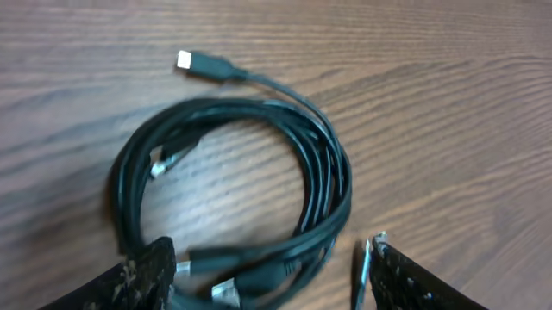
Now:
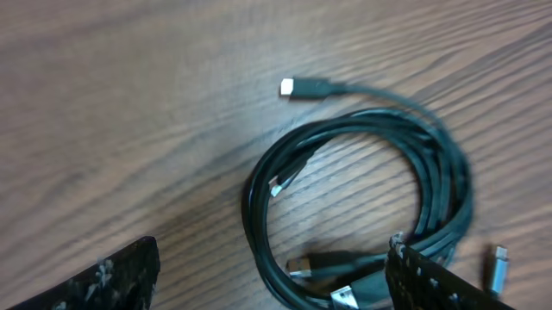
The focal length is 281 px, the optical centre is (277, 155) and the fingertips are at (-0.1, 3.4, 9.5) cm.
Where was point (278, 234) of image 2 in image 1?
[154, 225]
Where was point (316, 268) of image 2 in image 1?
[196, 264]
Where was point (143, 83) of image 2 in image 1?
out of view
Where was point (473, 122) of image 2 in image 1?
[352, 131]
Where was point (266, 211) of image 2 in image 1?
[143, 193]
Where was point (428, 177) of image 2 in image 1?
[315, 174]
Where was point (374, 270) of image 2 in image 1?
[262, 264]
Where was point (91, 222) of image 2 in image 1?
out of view
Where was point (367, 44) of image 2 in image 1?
[270, 41]
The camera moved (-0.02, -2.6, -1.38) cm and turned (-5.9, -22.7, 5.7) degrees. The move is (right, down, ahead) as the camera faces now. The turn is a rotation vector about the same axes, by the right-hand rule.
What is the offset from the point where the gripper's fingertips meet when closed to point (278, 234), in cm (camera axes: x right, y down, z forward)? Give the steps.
Match in image 1: (154, 225)
Lens distortion: small
Corrected for the turn = (154, 225) rotated by (5.9, 22.7, -5.7) degrees = (279, 196)
Shift in y = 196 - 234 = -38 px
Pixels from centre = 196 - 155 = 41 px
Depth = (focal length * move down - pixels from centre * move ahead) / shift = (281 * (-2.6) - 41 * (-1.38)) / (-38) = (-730.6 - (-56.58)) / (-38) = -674.02 / (-38) = 17.7 cm
Right of the camera = (x - centre x) * depth / focal length = (278 - 277) * 17.7 / 281 = 0.1 cm
Down from the camera = (y - centre y) * depth / focal length = (234 - 155) * 17.7 / 281 = 5.0 cm
Offset = (right, down, depth) - fingertips = (0.1, 5.0, 17.7) - (-0.1, 3.4, 9.5) = (0.2, 1.6, 8.2) cm
Between the fingers? no
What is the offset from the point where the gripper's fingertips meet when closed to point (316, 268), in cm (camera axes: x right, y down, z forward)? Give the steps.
Match in image 1: (196, 264)
Lens distortion: small
Corrected for the turn = (196, 264) rotated by (5.9, 22.7, -5.7) degrees = (319, 231)
Shift in y = 231 - 268 = -37 px
Pixels from centre = 231 - 155 = 76 px
Depth = (focal length * move down - pixels from centre * move ahead) / shift = (281 * (-2.6) - 76 * (-1.38)) / (-37) = (-730.6 - (-104.88)) / (-37) = -625.72 / (-37) = 16.9 cm
Right of the camera = (x - centre x) * depth / focal length = (316 - 277) * 16.9 / 281 = 2.3 cm
Down from the camera = (y - centre y) * depth / focal length = (268 - 155) * 16.9 / 281 = 6.8 cm
Offset = (right, down, depth) - fingertips = (2.3, 6.8, 16.9) - (-0.1, 3.4, 9.5) = (2.4, 3.4, 7.4) cm
Between the fingers? no
